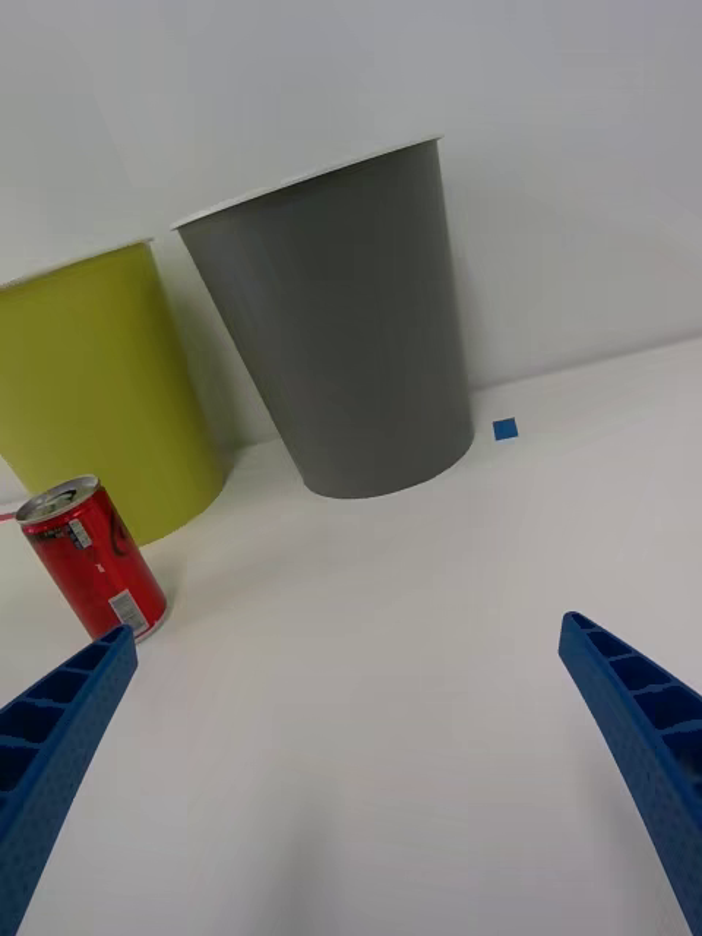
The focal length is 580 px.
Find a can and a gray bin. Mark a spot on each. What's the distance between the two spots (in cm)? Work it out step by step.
Can: at (94, 578), depth: about 34.4 cm
Gray bin: at (344, 329), depth: about 38.6 cm
Offset across the image: about 21.9 cm
Depth offset = 38.6 - 34.4 = 4.2 cm
Straight-line distance = sqrt(offset across the image^2 + depth offset^2) = sqrt(21.9^2 + 4.2^2) = 22.3 cm
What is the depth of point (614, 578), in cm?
30.1
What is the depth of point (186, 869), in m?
0.228
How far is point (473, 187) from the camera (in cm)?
50.2
